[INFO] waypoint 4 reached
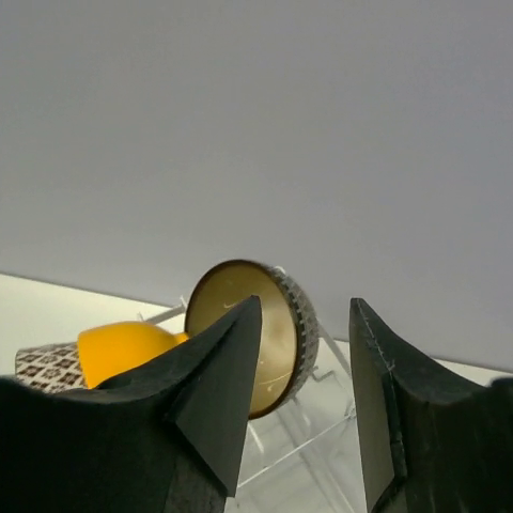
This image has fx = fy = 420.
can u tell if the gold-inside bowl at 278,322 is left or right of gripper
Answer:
Left, that's it.
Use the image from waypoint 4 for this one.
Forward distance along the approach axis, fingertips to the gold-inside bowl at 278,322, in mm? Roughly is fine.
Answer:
The gold-inside bowl at 278,322: 63 mm.
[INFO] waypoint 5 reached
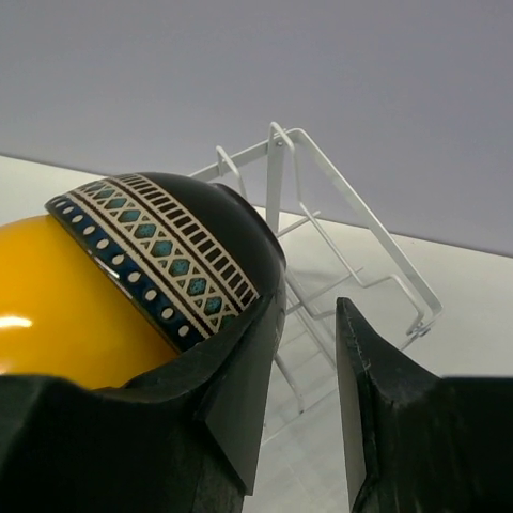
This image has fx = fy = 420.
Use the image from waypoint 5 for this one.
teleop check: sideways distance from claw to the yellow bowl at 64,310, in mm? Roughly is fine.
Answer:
Around 70 mm to the left.
